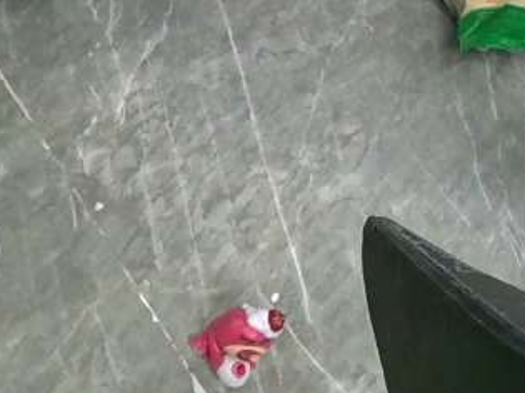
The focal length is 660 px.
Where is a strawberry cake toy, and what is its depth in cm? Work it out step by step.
Location: (234, 342)
Endpoints: (224, 314), (260, 357)
Apparent span = sqrt((260 - 224)^2 + (357 - 314)^2) = 56 px
Actual span: about 3.4 cm
Depth = focal length * actual span / apparent span = 660 * 3.4 / 56 = 40.1 cm
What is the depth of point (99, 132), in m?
0.473
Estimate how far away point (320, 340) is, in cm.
47.3
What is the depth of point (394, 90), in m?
0.603
